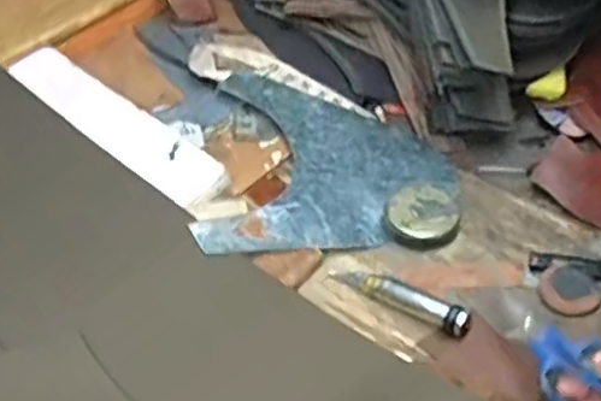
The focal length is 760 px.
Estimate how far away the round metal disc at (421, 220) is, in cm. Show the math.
Edge pixels: (382, 217), (461, 217)
Real span parallel to the image plane ≈ 8.2 cm
Span in pixels = 461 - 382 = 79 px
Depth = focal length · real span / span in pixels = 760 · 8.2 / 79 = 78.9 cm
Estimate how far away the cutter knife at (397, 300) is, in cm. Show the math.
Edge pixels: (331, 273), (468, 330)
Real span parallel to the image plane ≈ 14.5 cm
Span in pixels = √((468 - 331)² + (330 - 273)²) = 148 px
Depth = focal length · real span / span in pixels = 760 · 14.5 / 148 = 74.5 cm
